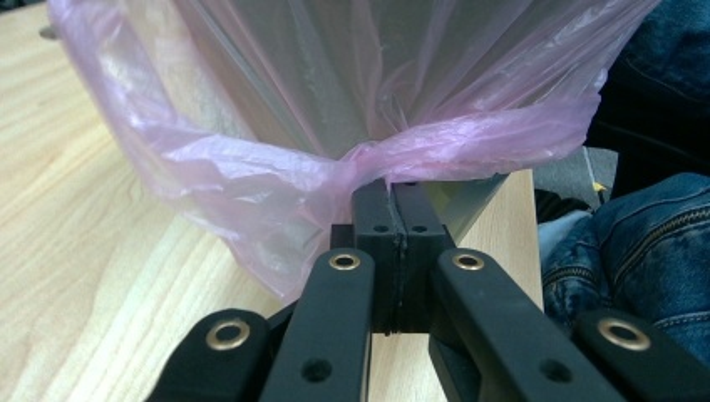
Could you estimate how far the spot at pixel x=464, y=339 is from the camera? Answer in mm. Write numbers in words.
sixty-three millimetres
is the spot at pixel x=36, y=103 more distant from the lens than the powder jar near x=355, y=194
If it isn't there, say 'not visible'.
not visible
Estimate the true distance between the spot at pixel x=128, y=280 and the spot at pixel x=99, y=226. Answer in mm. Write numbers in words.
forty-eight millimetres
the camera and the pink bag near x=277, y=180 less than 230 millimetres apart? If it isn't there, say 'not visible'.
yes
